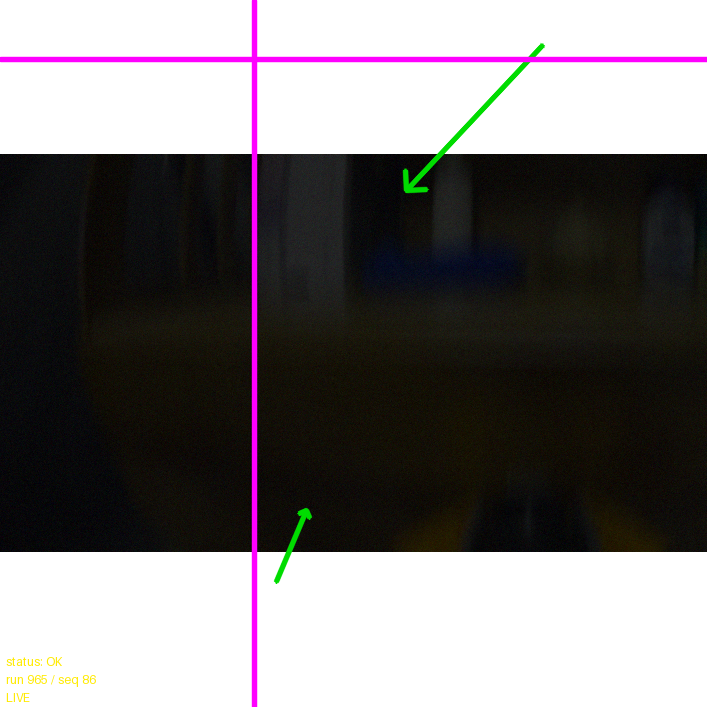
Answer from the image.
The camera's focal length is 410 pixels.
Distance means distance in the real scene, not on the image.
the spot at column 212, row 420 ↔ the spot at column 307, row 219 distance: 26.8 centimeters.
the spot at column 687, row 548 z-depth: 12.7 centimeters.
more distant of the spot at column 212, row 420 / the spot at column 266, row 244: The spot at column 266, row 244.
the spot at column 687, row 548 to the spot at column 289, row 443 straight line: 20.5 centimeters.
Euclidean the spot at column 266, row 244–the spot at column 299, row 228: 4.4 centimeters.
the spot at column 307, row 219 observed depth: 40.1 centimeters.
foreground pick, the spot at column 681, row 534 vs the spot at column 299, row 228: The spot at column 681, row 534.
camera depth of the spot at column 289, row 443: 19.5 centimeters.
